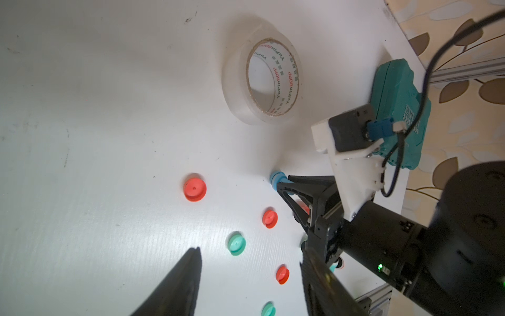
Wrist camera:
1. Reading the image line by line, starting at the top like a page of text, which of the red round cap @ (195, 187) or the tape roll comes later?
the red round cap
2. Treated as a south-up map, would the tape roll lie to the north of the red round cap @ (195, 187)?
no
